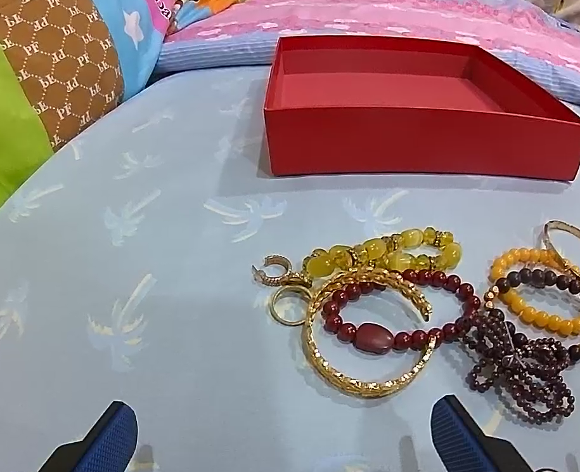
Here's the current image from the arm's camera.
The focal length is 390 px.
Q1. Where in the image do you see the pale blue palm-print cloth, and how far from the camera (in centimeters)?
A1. [154, 323], 18 cm

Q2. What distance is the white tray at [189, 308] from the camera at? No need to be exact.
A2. I'd need a view that shows the white tray, and this one doesn't.

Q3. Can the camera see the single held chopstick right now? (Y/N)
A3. N.

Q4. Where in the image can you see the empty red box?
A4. [420, 132]

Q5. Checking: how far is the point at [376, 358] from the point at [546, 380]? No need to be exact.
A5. 8 cm.

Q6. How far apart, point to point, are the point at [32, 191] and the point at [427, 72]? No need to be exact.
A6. 44 cm.

